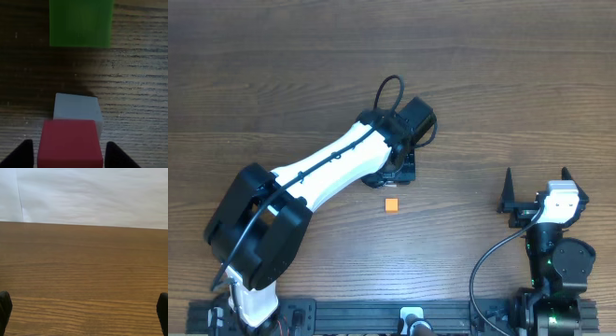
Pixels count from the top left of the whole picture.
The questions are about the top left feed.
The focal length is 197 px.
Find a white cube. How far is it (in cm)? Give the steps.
Location: (78, 110)
Endpoints: (54, 111), (102, 118)
Span in pixels = √((102 − 54)² + (118 − 111)²) = 49 px
True span ≈ 2.5 cm
Depth = focal length × true span / span in pixels = 197 × 2.5 / 49 = 10.1 cm
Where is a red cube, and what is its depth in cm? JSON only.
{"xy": [70, 156], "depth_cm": 7.4}
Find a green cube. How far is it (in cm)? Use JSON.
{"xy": [80, 12], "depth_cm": 7.7}
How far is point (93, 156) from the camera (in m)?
0.074
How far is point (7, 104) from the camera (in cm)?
12.4
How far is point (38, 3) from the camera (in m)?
0.101
